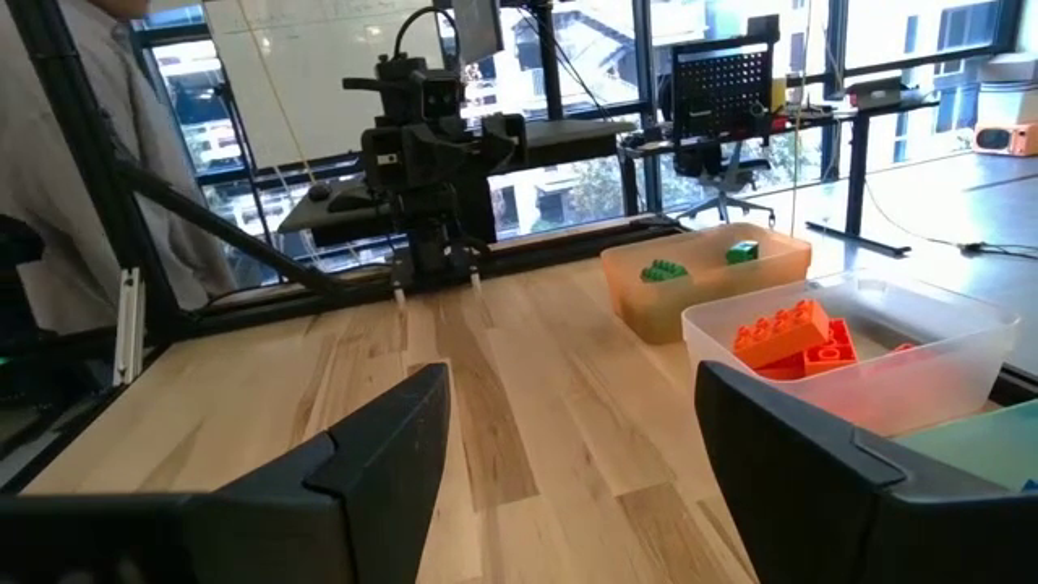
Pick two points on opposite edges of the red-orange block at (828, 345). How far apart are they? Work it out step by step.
Actual span ~ 3.2 cm
Opposite edges: (804, 352), (850, 340)
Span in the image = sqrt((850 - 804)**2 + (352 - 340)**2) = 48 px
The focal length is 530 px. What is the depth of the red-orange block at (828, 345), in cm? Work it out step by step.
Depth = focal length * actual span / span in the image = 530 * 3.2 / 48 = 35.3 cm
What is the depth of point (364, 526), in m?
0.064
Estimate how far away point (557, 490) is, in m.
0.344
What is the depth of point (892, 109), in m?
2.537
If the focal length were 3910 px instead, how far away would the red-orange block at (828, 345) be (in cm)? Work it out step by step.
Depth = focal length * actual span / span in the image = 3910 * 3.2 / 48 = 260.7 cm
